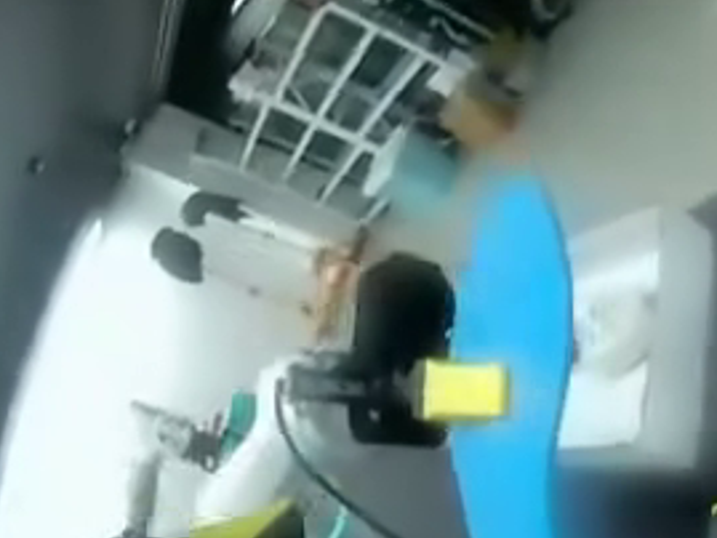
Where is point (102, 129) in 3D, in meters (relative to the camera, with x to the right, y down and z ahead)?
(-2.389, -1.253, 4.655)

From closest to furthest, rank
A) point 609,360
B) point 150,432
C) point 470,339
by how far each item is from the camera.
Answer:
point 470,339 < point 609,360 < point 150,432

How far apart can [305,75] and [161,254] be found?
73.37 inches

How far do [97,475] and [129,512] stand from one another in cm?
279.1

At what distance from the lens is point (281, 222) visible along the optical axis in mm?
5071

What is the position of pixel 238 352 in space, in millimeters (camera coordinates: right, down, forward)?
(-1010, 667, 4562)

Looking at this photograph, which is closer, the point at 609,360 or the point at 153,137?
the point at 609,360

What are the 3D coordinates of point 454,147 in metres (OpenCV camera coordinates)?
(0.674, -0.888, 4.011)

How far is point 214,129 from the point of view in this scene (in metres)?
5.23

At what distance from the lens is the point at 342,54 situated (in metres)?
3.77

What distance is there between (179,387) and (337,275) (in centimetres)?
171.6

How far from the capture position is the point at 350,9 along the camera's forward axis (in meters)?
3.18

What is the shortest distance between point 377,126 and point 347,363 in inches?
160.51

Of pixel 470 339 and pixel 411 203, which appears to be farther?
pixel 411 203

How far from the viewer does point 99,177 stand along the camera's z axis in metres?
4.66

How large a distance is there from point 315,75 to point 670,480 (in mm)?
3917

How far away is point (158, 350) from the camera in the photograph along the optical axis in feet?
14.23

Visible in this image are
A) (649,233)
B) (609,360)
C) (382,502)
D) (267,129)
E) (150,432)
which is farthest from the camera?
(267,129)

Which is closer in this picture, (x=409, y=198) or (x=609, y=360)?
(x=609, y=360)

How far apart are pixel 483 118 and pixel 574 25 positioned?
0.84m

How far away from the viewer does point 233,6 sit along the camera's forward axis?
13.675 ft

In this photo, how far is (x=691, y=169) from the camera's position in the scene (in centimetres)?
170.3

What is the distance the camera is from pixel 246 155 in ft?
16.39
